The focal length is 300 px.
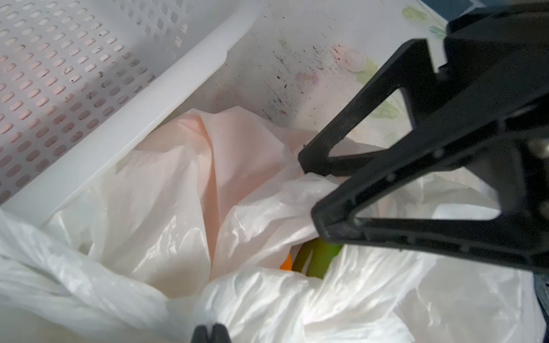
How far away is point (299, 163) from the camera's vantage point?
15.9cm

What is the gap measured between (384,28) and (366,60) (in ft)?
0.21

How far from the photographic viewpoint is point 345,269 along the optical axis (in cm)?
12.3

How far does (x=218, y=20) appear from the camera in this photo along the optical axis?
19.4 cm

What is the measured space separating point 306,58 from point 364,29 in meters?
0.10

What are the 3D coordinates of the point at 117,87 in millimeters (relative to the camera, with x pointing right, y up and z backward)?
(-135, 67, -229)

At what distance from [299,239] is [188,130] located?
73mm

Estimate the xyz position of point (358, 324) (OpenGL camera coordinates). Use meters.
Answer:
(0.030, -0.055, -0.124)

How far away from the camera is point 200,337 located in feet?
0.27

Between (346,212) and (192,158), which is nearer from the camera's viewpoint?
(346,212)

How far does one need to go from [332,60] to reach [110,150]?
0.29 meters

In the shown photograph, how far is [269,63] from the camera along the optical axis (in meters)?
0.32

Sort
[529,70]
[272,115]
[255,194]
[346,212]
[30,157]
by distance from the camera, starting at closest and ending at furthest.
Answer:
[529,70], [346,212], [255,194], [30,157], [272,115]

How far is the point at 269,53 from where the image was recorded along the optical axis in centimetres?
31.9

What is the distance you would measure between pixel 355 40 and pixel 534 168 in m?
0.33

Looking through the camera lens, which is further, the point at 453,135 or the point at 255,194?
the point at 255,194

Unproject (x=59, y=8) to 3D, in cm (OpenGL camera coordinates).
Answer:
(-19.0, 13.6, -22.5)

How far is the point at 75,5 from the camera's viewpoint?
9.23 inches

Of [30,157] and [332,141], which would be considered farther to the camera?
[30,157]

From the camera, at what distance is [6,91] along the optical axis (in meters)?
0.19

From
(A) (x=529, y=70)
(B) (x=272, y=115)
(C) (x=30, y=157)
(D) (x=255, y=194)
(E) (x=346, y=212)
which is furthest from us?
(B) (x=272, y=115)

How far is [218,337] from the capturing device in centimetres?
8.3

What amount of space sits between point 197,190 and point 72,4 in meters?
0.23
